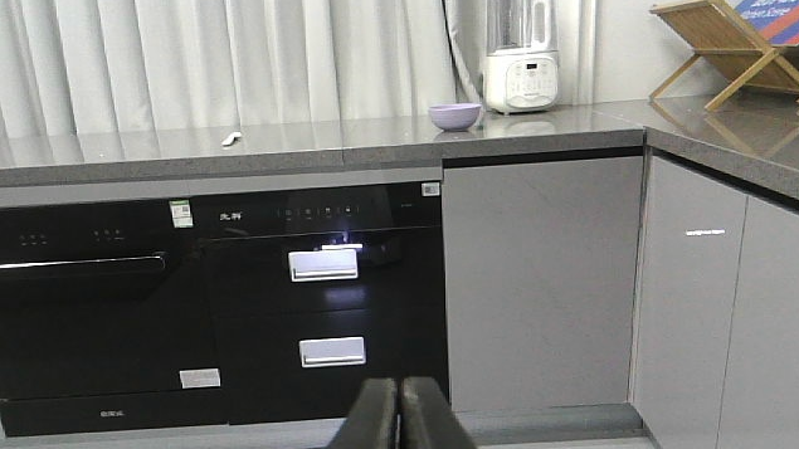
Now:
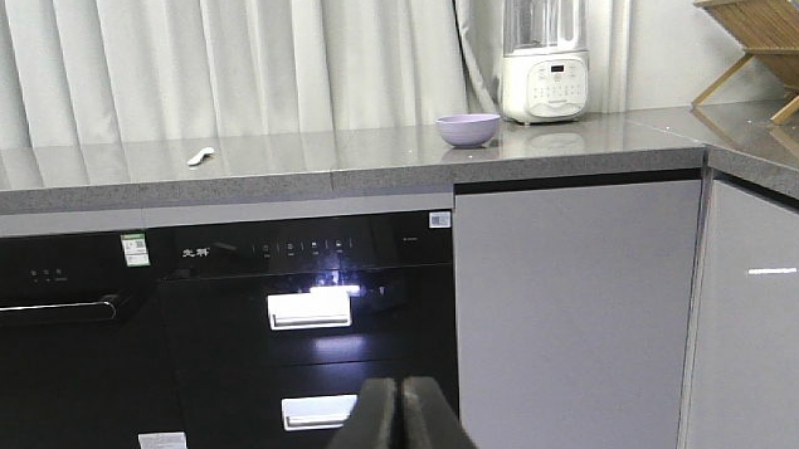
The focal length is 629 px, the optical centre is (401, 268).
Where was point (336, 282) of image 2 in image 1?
[346, 241]
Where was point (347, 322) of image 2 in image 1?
[355, 275]
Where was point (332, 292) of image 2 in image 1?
[342, 249]
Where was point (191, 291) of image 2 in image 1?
[226, 248]
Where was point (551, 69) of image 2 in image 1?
[526, 67]
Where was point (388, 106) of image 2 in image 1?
[387, 99]
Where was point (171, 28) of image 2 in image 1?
[201, 31]
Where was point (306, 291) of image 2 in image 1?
[321, 249]
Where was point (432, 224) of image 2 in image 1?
[424, 193]
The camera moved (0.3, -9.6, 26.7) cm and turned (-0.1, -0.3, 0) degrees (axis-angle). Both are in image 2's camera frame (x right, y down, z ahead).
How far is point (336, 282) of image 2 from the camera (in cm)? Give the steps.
In image 1: (346, 241)
Lens distortion: small
With the camera's turn undone = (346, 241) rotated by (0.1, 0.3, 0) degrees = (349, 240)
Shift in y = 240 − 282 = -42 px
Pixels from centre = 240 − 268 = -28 px
Depth = (focal length × move down − pixels from centre × move ahead) / shift = (629 × (-9.6) − (-28) × 26.7) / (-42) = (-6038.4 − (-747.6)) / (-42) = -5290.8 / (-42) = 126.0 cm
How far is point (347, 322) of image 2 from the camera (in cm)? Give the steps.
In image 1: (355, 275)
Lens distortion: small
With the camera's turn undone = (355, 275) rotated by (0.1, 0.3, 0) degrees = (358, 274)
Shift in y = 274 − 322 = -48 px
Pixels from centre = 274 − 268 = 6 px
Depth = (focal length × move down − pixels from centre × move ahead) / shift = (629 × (-9.6) − 6 × 26.7) / (-48) = (-6038.4 − 160.2) / (-48) = -6198.6 / (-48) = 129.1 cm
